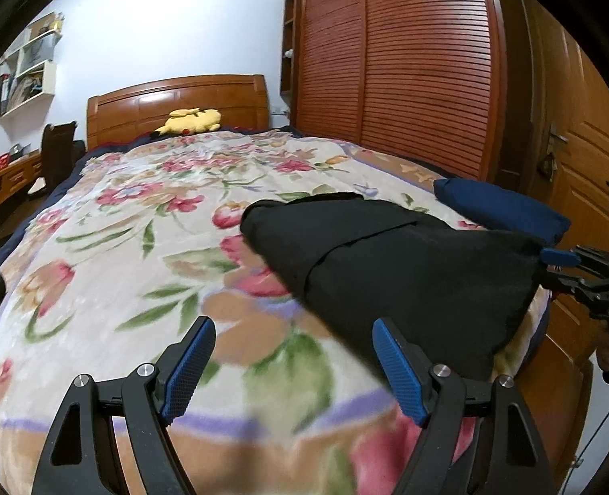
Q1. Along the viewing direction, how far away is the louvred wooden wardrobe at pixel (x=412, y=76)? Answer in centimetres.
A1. Close to 75.5 cm.

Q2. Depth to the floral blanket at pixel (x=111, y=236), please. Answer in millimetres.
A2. About 345 mm.

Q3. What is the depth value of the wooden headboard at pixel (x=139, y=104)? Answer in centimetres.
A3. The wooden headboard at pixel (x=139, y=104) sits about 123.9 cm away.

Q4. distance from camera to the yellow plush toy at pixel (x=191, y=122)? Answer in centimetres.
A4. 134.0 cm, roughly.

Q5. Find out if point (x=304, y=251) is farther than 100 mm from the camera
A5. yes

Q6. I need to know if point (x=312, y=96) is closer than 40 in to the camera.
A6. no

